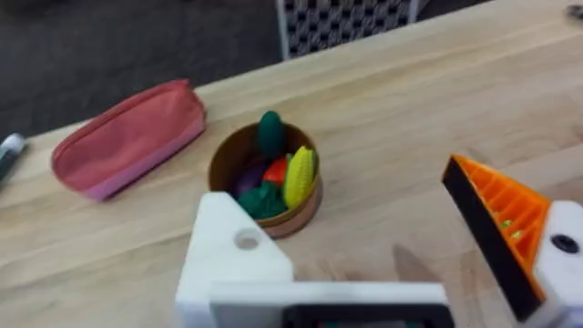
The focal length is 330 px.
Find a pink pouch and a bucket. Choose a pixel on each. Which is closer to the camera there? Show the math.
Pink pouch: pixel (127, 137), depth: about 51.1 cm
Bucket: pixel (264, 186), depth: about 44.0 cm
Comparison: 44.0 < 51.1
Closer to the camera: bucket
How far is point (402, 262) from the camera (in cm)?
43.6
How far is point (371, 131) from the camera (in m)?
0.567
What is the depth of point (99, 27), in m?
2.404
